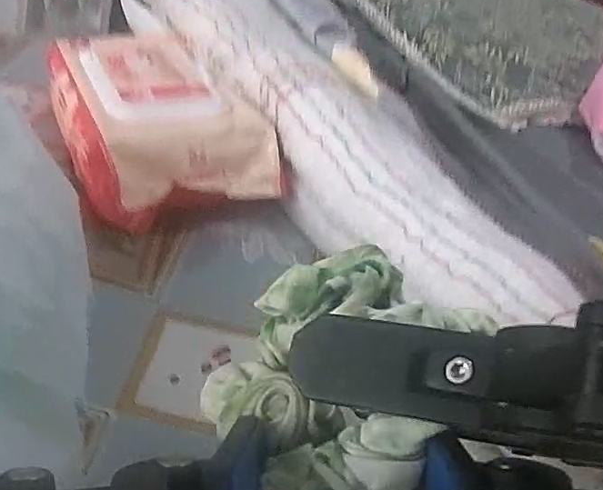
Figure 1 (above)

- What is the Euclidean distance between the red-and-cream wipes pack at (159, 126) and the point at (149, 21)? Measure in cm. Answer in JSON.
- {"value_cm": 22.0}
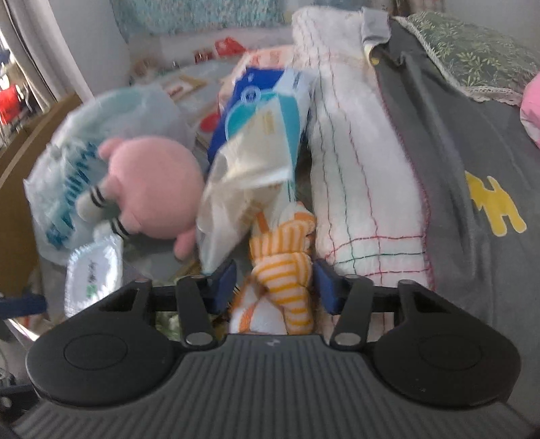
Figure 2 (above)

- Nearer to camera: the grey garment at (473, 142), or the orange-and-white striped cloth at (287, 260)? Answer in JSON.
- {"value": "orange-and-white striped cloth"}
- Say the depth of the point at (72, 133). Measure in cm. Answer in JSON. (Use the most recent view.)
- {"value_cm": 23.7}
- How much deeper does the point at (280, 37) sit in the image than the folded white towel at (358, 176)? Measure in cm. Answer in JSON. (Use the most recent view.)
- {"value_cm": 128.5}
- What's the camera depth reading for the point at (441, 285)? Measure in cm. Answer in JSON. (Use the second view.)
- {"value_cm": 14.8}
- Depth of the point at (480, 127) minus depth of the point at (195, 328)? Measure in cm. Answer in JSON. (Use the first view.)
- {"value_cm": 20.4}
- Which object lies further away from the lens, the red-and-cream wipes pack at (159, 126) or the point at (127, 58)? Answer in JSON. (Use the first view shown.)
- {"value": "point at (127, 58)"}
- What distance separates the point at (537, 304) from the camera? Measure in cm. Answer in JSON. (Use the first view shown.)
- {"value_cm": 32.4}
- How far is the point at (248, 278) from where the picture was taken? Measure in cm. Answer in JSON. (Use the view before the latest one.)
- {"value_cm": 37.1}
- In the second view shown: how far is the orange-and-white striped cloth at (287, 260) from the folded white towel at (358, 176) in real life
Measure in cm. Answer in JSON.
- {"value_cm": 10.6}
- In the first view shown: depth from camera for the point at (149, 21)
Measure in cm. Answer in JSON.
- {"value_cm": 56.7}
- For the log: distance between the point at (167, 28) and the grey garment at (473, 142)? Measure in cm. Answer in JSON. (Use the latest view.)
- {"value_cm": 195.5}
